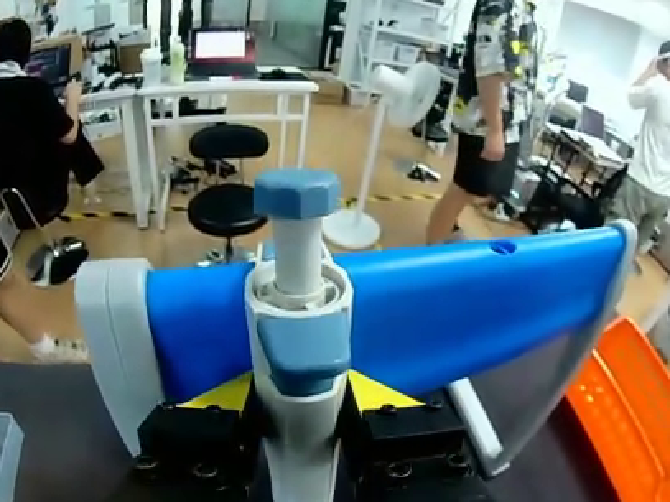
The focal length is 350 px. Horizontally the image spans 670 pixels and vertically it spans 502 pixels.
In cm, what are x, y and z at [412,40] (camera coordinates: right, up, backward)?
(107.8, 272.3, -389.8)

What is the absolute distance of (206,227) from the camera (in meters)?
1.17

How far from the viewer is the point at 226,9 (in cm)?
418.0

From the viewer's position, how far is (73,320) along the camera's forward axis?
1.14 metres

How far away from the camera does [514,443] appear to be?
0.894 ft

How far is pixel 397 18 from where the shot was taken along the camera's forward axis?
3722mm

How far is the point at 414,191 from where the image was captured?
7.971 feet

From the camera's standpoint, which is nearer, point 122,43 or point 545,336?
point 545,336

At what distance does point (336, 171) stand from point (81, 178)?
1723 mm

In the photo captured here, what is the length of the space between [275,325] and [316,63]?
235.72 inches

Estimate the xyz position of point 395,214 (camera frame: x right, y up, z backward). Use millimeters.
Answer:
(382, 223, -2154)

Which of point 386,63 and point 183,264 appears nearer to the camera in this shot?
point 183,264

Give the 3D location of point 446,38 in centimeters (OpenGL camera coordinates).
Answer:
(161.7, 288.1, -399.9)

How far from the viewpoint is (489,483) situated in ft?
0.94

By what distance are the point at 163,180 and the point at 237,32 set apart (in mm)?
1002

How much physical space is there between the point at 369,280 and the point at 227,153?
131.8cm

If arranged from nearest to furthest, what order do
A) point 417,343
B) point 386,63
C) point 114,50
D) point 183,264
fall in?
point 417,343 → point 183,264 → point 114,50 → point 386,63

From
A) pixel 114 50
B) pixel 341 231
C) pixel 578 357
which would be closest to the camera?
pixel 578 357

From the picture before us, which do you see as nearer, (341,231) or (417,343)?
(417,343)

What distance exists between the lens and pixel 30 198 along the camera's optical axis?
0.94 m

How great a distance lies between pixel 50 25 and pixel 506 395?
4919mm

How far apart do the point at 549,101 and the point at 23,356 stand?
3.72m

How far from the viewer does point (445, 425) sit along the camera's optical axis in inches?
2.94
